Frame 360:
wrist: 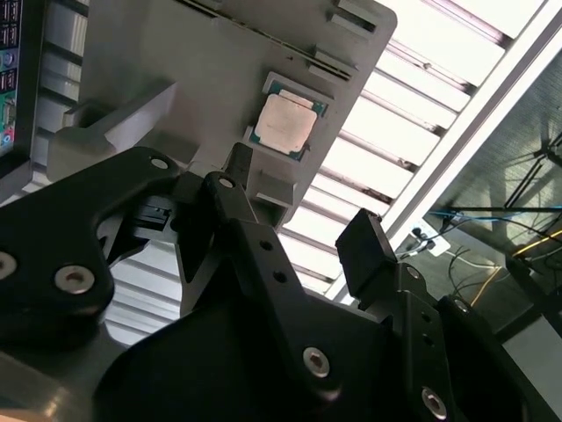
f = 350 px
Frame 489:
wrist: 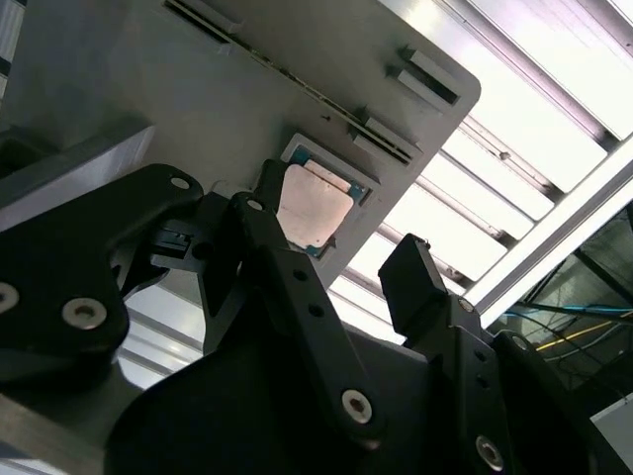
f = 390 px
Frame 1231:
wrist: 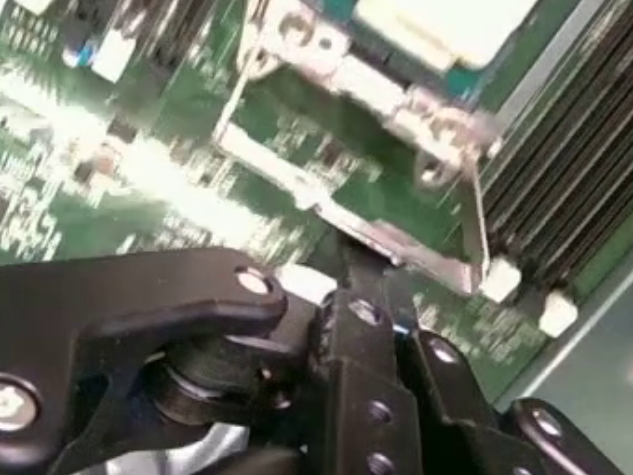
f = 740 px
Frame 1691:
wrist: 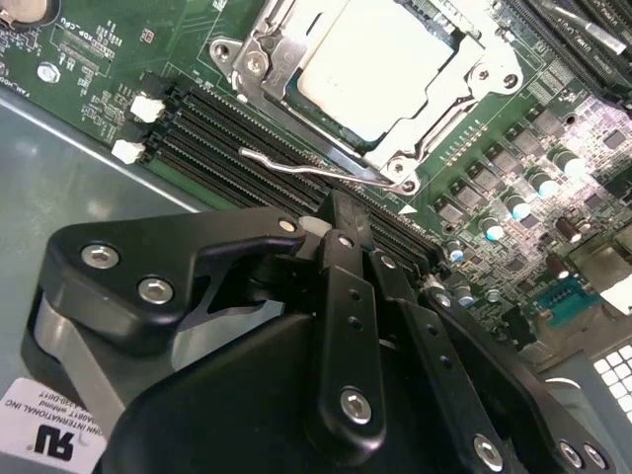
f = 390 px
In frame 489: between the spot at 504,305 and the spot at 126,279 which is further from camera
the spot at 504,305
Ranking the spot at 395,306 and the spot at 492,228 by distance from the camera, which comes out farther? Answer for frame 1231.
the spot at 492,228
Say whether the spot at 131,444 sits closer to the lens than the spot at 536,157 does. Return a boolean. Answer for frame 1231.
true
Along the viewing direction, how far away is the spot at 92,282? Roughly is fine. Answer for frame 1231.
about 4 inches
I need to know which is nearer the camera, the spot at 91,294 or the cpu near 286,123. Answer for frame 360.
the spot at 91,294
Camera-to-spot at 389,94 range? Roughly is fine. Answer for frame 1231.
about 8 inches
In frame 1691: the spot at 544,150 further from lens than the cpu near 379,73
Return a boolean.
true
